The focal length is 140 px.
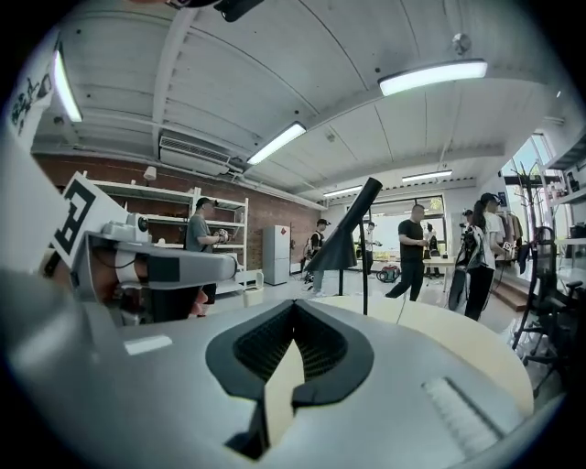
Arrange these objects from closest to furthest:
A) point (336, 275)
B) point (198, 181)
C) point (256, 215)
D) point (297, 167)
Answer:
point (198, 181) → point (297, 167) → point (256, 215) → point (336, 275)

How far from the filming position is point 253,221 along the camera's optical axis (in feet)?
10.733

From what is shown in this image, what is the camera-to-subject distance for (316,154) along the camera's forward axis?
7.929ft

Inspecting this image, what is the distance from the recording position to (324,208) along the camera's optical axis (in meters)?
5.033

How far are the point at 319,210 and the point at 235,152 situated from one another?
12.391ft

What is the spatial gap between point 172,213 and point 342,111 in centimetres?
305.4

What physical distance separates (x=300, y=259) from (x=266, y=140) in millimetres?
3431

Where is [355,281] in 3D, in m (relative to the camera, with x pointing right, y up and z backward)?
(1.567, -1.270, -3.325)

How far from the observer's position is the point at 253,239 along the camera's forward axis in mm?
3246

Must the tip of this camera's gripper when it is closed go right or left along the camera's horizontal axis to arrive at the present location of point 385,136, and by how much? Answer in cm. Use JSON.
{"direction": "right", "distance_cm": 146.4}

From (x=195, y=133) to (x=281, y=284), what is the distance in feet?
10.882

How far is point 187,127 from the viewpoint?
1.439 metres

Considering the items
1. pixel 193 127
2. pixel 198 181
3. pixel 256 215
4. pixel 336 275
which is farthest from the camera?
pixel 336 275

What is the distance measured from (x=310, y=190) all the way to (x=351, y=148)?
1.775 meters

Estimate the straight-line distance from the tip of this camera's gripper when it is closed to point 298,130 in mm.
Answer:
1818

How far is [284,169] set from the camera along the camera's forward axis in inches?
118.03

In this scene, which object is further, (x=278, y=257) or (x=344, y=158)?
(x=278, y=257)

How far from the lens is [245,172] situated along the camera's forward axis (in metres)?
2.700

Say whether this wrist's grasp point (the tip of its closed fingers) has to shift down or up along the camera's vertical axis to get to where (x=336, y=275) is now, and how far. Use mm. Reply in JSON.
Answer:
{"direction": "down", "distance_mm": 1187}

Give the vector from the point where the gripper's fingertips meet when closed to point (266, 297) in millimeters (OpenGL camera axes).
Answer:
(-516, -1123, -2257)

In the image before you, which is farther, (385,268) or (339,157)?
(385,268)

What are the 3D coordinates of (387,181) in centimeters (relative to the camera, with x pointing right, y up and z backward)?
(255.2, 141.8, -328.6)

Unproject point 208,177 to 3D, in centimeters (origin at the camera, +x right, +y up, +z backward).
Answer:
(-178.7, 114.3, -244.6)

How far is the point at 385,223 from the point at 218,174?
16.074 ft

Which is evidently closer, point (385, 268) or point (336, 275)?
point (385, 268)

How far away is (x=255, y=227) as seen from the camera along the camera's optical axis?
3.303 metres

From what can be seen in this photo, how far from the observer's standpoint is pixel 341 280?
225.4 cm
